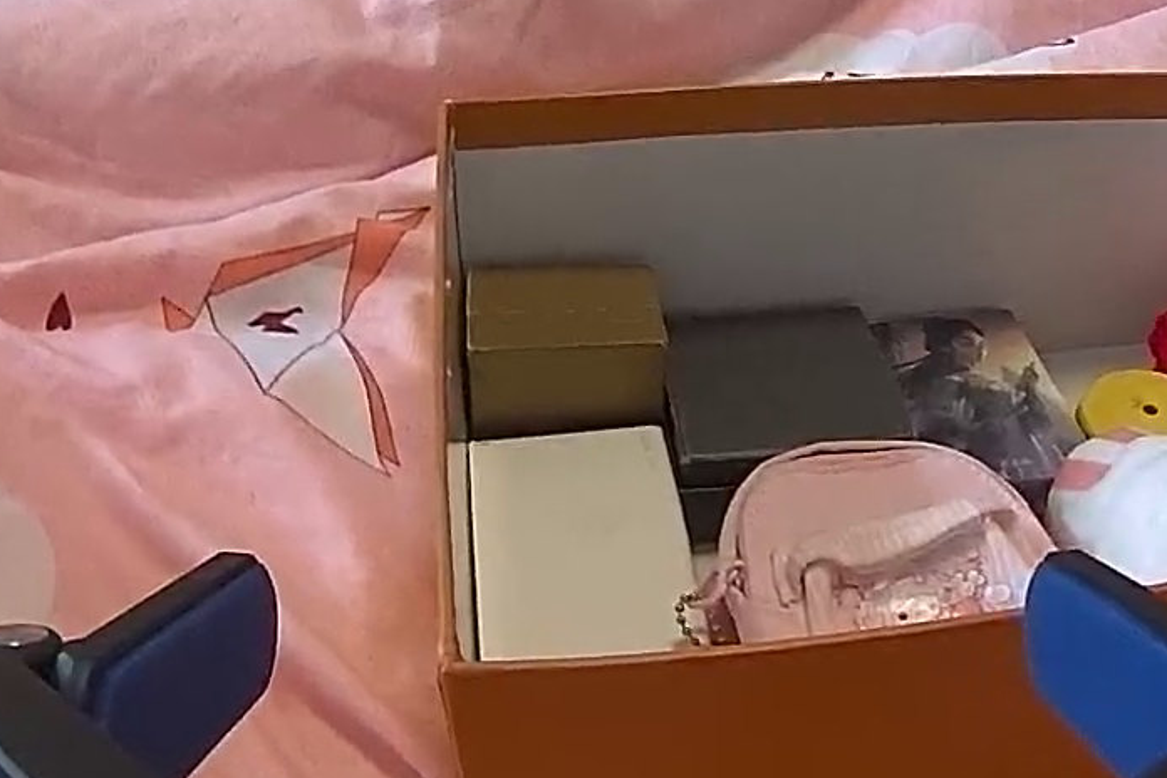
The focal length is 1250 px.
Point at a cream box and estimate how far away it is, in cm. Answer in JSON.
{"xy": [575, 562], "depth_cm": 33.0}
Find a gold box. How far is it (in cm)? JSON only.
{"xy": [564, 344], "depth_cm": 36.2}
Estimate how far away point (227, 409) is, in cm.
37.1
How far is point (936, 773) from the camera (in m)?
0.222
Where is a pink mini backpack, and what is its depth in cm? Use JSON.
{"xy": [874, 562], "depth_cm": 28.8}
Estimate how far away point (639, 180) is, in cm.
38.7
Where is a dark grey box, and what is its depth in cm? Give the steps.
Pixel: (782, 386)
Endpoints: (667, 437), (897, 381)
Size in the image = √((897 - 667)² + (437 - 381)²) = 237 px
Actual size ≈ 7.5 cm
Depth = focal length × actual size / size in the image = 1250 × 7.5 / 237 = 39.6 cm
